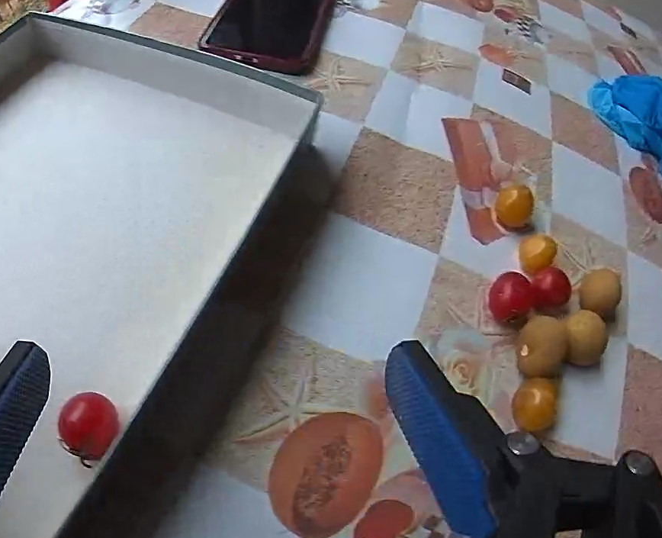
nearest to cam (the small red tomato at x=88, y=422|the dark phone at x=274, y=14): the small red tomato
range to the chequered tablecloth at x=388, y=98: 28.8 cm
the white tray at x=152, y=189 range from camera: 21.8 cm
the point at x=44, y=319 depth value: 17.4 cm
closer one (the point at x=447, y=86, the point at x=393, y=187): the point at x=393, y=187
